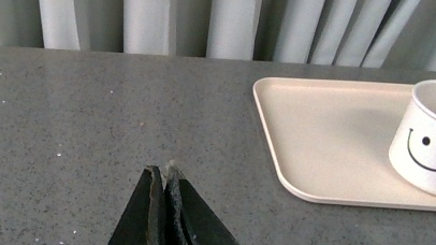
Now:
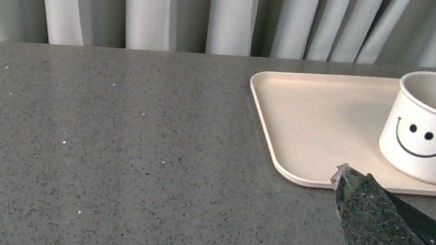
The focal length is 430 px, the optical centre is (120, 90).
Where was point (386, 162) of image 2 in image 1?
[396, 175]
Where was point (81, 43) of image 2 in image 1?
[77, 47]
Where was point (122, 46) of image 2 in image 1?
[120, 51]
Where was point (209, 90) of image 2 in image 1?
[211, 98]
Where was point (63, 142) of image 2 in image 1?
[58, 154]
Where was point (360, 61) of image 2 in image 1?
[366, 65]
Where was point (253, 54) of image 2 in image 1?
[256, 58]
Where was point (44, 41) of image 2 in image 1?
[39, 45]
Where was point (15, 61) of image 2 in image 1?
[9, 67]
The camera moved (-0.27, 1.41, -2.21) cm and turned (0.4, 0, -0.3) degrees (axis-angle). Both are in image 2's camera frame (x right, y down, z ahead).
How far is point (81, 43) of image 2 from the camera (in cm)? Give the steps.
Same point in image 1: (77, 47)
Lens distortion: small
With the camera's turn undone = (77, 47) rotated by (-0.4, 0, 0.3) degrees = (77, 50)
Disparity in y = 50 - 43 = 7 px, too small to triangulate
Estimated depth: about 70.1 cm
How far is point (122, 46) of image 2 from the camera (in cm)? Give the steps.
Same point in image 1: (120, 51)
Lens distortion: small
With the camera's turn undone = (120, 51) rotated by (-0.4, 0, 0.3) degrees = (120, 54)
Disparity in y = 54 - 46 = 8 px, too small to triangulate
Estimated depth: about 72.9 cm
